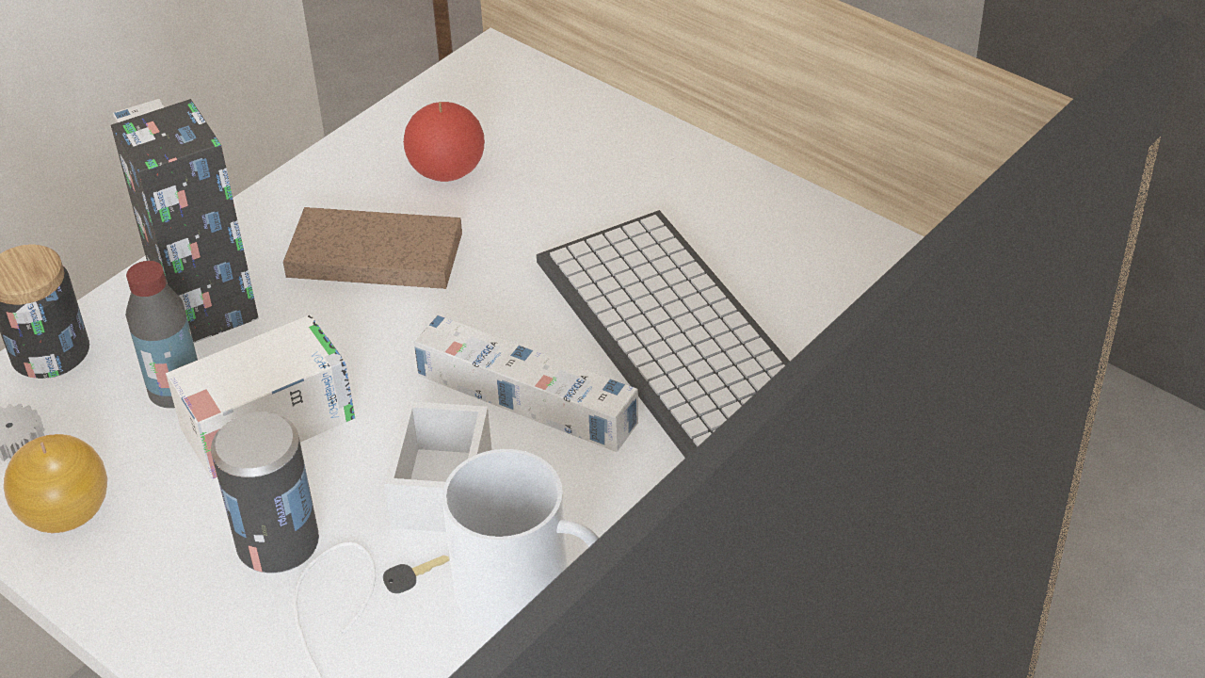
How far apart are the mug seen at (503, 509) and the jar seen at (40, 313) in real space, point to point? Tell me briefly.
About 0.44m, straight-line.
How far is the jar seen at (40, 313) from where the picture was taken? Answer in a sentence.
The depth is 1.54m.
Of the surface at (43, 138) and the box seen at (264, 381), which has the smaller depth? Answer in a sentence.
I'd say the box seen at (264, 381).
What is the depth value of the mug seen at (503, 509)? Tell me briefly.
Around 1.42m.
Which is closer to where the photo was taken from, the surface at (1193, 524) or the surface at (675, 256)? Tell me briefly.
Closer: the surface at (675, 256)
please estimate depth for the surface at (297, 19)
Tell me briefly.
2.23m from the camera.
